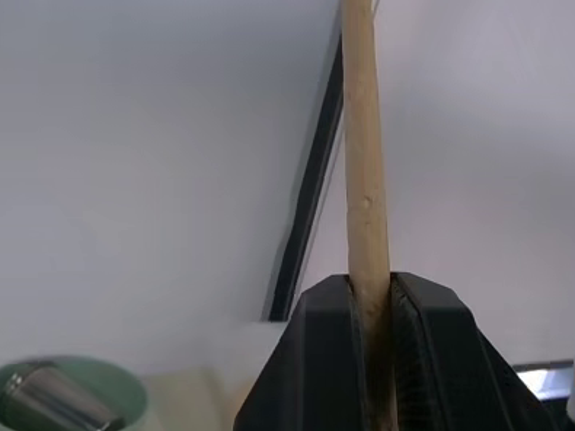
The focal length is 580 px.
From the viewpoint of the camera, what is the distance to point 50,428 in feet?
1.48

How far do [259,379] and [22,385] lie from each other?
18.39 inches

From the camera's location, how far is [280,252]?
1.03 metres

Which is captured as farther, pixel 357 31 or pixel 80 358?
pixel 80 358

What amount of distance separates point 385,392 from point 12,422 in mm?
444

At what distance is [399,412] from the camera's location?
0.260 ft

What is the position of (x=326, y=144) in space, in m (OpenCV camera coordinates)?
(0.067, -0.118, 0.979)

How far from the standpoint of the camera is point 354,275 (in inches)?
3.70

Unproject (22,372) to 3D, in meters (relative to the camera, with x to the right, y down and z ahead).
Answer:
(-0.218, 0.129, 0.477)

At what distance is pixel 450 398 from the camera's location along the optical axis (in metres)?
0.06

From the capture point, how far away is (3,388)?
46.1cm

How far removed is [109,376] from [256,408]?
0.49 metres

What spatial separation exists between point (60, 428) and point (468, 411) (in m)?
0.46

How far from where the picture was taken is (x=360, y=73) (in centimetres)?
10.7

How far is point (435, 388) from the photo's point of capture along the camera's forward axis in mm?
64

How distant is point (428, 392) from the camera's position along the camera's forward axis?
0.07 m

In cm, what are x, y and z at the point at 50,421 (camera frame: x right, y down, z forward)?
(-18.7, 16.3, 45.4)

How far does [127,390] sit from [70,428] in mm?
61
